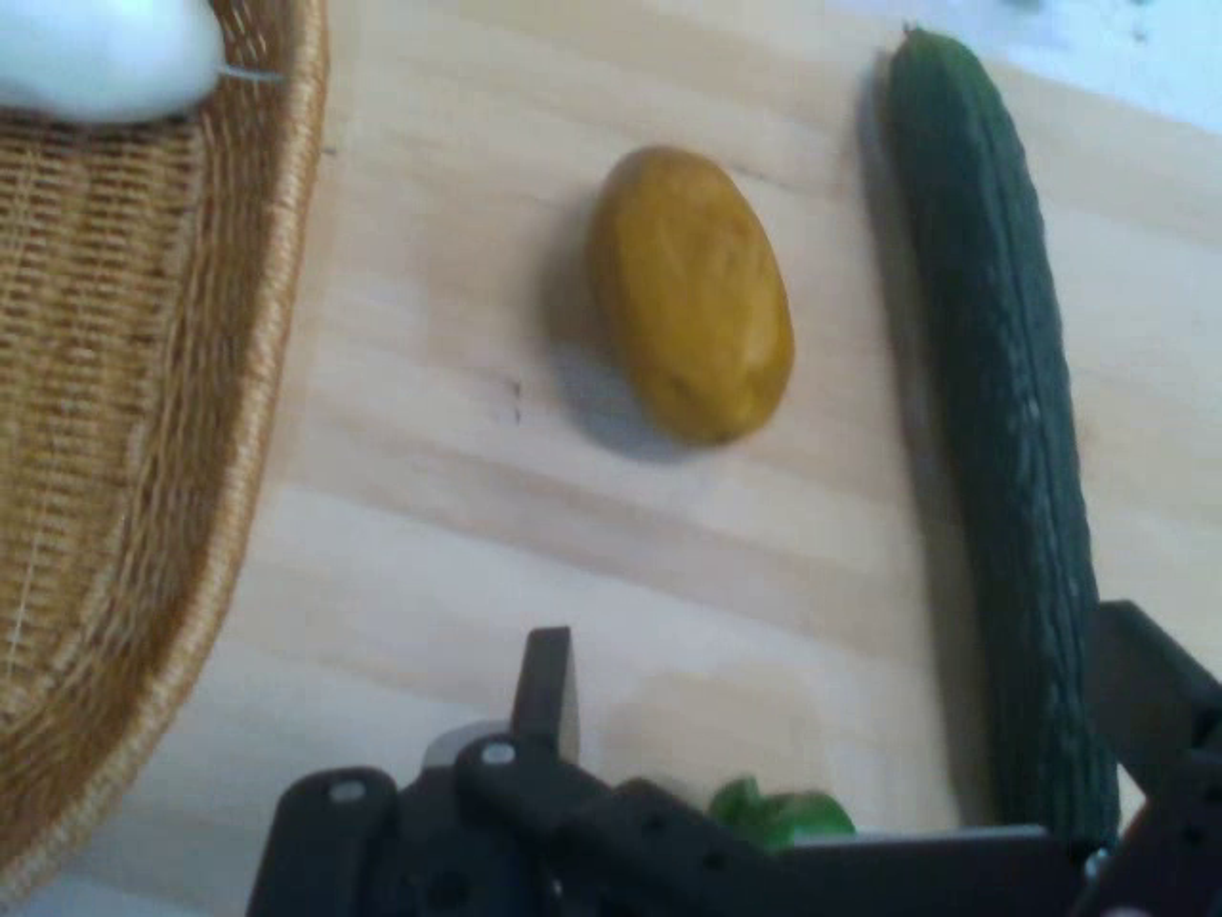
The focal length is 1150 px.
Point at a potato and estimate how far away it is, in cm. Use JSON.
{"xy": [692, 295], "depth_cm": 32.2}
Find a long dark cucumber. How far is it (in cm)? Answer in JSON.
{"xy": [997, 419], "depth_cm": 34.9}
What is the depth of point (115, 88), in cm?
32.6
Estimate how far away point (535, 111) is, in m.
0.39
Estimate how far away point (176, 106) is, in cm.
34.2
